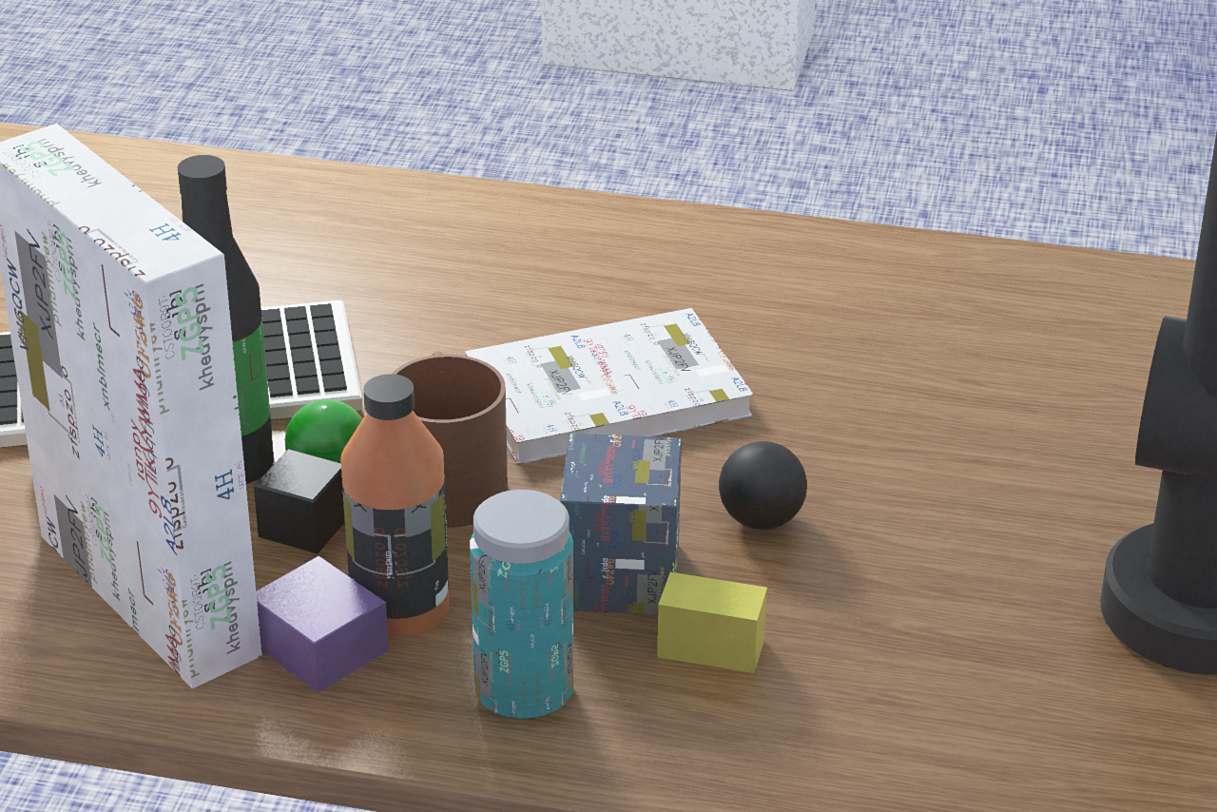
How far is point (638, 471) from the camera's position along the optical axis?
5.138ft

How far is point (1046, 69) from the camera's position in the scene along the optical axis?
4.154m

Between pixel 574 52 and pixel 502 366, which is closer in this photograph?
pixel 502 366

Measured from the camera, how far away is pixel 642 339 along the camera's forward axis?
181.3 cm

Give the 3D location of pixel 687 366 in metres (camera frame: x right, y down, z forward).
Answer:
(0.057, -0.028, 1.785)

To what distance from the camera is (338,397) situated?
1.760 m

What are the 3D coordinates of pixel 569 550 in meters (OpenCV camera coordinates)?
(-0.022, 0.084, 1.454)

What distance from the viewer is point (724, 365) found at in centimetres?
178.6

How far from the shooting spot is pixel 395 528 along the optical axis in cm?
151.8

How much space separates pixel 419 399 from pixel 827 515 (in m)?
0.284

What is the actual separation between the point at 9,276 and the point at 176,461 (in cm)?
18.4

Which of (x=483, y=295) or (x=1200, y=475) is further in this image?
(x=483, y=295)

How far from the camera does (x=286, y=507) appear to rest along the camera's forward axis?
162.2 cm

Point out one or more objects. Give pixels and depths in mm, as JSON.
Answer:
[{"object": "jar", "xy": [522, 604], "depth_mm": 1447}, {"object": "ball", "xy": [763, 485], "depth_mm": 1623}]

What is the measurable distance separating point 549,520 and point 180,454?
214 mm

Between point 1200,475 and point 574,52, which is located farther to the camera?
point 574,52

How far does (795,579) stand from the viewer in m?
1.617

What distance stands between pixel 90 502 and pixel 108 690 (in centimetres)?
11.8
